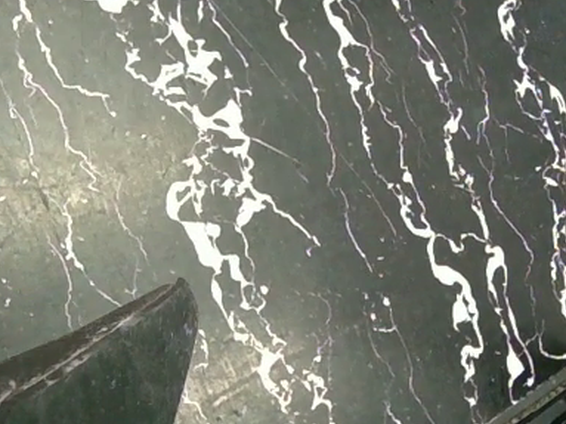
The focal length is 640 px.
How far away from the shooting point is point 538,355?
17.43 inches

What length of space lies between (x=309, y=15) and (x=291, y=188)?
0.109m

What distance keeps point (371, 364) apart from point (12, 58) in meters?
0.250

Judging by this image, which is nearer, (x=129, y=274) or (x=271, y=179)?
(x=129, y=274)

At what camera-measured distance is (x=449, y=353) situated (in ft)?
1.345

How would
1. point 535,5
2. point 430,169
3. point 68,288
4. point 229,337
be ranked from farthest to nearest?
point 535,5 > point 430,169 > point 229,337 > point 68,288

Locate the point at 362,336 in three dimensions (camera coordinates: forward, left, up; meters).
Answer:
(0.384, -0.049, -0.075)

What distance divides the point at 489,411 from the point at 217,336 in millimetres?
201

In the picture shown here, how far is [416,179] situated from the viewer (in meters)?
0.415

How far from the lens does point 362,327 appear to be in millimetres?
385

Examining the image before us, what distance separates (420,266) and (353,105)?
0.112m

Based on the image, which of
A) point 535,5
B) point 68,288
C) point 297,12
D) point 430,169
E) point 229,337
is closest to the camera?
point 68,288

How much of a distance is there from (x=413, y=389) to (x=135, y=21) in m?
0.267

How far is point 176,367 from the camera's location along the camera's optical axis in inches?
5.69

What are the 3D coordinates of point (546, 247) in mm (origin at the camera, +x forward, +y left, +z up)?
(459, -199, -27)

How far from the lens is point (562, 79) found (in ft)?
1.611

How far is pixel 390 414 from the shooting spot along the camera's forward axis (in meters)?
0.385

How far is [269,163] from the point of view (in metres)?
0.373

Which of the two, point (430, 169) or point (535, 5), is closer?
point (430, 169)

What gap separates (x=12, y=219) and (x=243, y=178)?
0.115 metres

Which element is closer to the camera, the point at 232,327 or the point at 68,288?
the point at 68,288

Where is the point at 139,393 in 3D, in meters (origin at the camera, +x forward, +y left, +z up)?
(0.124, 0.026, -0.034)

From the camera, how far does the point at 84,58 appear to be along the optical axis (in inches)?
13.30
